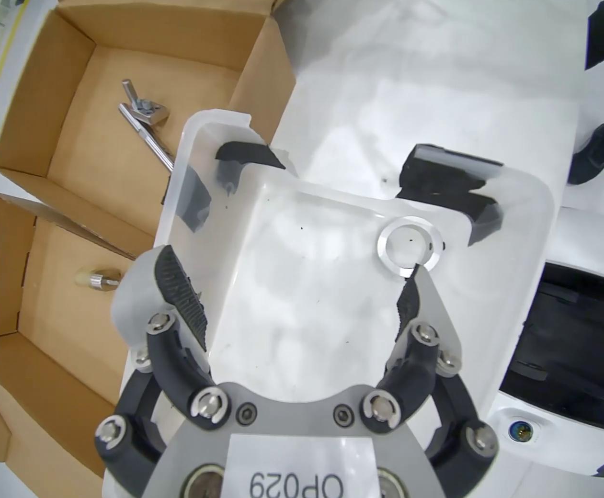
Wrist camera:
the spot at column 134, row 281 compared to the spot at column 377, row 368, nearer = spot at column 134, row 281
depth of the spot at column 234, row 245 (mm) = 221
the spot at column 261, row 215 z-depth (mm) = 226
the spot at column 281, row 238 vs the spot at column 85, row 180 nearer camera = spot at column 281, row 238
the spot at column 218, row 268 camera distance (mm) = 207
distance from the spot at column 218, row 268 to the spot at column 234, row 245 (mm) = 28
